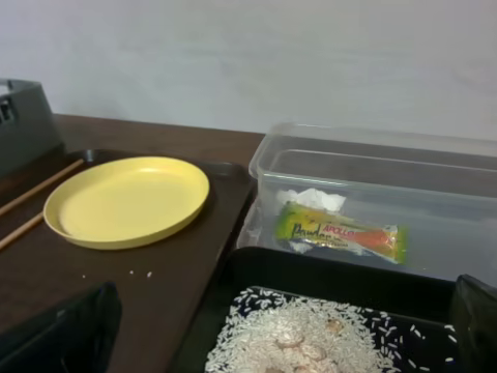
Query: what sideways move puts the gripper in line with the yellow plate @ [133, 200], in cm? Number only. Count right as positive.
Result: -18.5
Query: how far ahead along the gripper direction is the black tray @ [413, 296]
In cm, please. Number only.
Result: 14.2
Query: If I wanted my jaws lined up with the black tray @ [413, 296], how far would I slide sideways, in cm? Number only. Positive means right.
Result: 11.0
